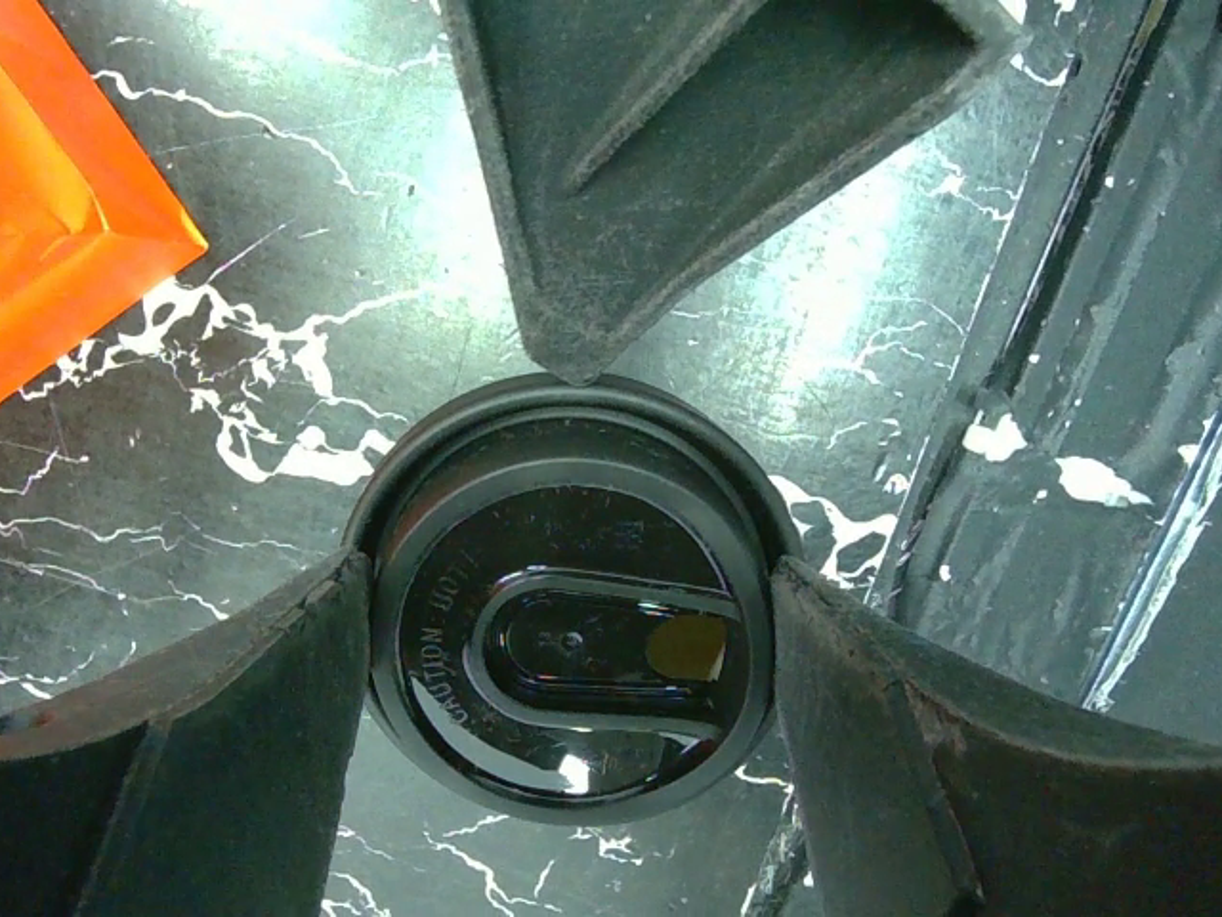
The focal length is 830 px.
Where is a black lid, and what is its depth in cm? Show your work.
Position in the image: (571, 526)
Edges: (375, 568), (771, 629)
Span in the image = sqrt((771 - 375)**2 + (629 - 568)**2) = 401 px
True span ~ 6.7 cm
Depth = focal length * true span / span in the image = 830 * 6.7 / 401 = 13.9 cm
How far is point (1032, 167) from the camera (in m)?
0.238
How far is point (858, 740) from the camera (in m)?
0.100
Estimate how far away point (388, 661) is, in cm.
14.1
